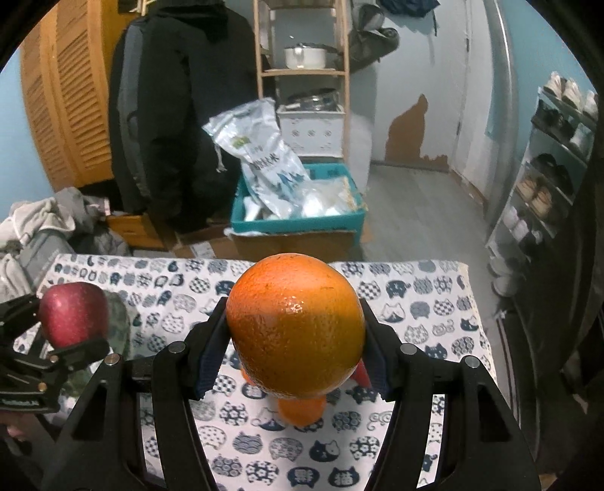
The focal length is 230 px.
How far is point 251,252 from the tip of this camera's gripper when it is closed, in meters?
0.533

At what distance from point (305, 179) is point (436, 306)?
0.516 metres

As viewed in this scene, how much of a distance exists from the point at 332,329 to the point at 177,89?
0.691 meters

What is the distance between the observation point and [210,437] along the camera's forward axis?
0.735 ft

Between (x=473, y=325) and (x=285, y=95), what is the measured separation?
41.16 inches

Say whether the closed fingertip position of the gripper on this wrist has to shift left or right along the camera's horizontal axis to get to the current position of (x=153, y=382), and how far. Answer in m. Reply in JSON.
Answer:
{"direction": "left", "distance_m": 0.044}

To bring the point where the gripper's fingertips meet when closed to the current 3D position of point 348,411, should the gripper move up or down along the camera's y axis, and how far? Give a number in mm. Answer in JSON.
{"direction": "down", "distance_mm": 196}

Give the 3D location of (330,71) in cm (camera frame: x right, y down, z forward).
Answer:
(12.5, -55.5, 59.3)

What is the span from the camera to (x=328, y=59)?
0.663m

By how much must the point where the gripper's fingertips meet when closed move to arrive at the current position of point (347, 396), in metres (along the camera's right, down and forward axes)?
(0.078, 0.181, 0.146)

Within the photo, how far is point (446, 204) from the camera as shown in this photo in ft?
3.921

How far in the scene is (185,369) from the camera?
0.066 metres

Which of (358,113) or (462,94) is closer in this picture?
(358,113)

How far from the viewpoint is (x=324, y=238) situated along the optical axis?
0.615 metres

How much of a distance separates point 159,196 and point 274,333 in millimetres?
708

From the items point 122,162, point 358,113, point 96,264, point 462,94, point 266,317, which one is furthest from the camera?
point 462,94

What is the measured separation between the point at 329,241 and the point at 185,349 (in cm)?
57.1

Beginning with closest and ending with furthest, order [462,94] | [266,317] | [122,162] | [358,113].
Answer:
[266,317], [122,162], [358,113], [462,94]

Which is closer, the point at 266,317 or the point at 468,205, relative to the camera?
the point at 266,317

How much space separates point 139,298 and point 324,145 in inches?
27.79

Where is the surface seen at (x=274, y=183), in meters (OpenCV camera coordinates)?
(-0.047, -0.163, 0.611)

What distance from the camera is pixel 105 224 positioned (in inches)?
34.95

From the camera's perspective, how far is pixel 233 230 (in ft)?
1.994

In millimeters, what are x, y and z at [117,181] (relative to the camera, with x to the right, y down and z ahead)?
(-628, -227, 642)

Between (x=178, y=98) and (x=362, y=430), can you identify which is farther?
(x=178, y=98)

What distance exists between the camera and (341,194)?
0.574 metres

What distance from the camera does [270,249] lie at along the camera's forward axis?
0.638 meters
